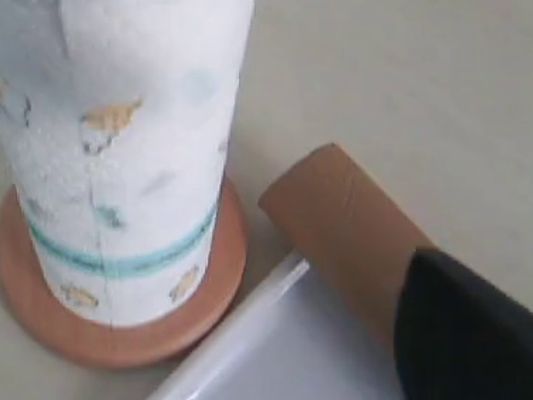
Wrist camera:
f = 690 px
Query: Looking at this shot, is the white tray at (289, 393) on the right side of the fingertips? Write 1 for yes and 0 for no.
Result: 1
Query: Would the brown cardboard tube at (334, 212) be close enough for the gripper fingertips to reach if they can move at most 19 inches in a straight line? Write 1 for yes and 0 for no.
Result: 1
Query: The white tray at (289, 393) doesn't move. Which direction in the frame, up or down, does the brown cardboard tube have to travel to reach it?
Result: down
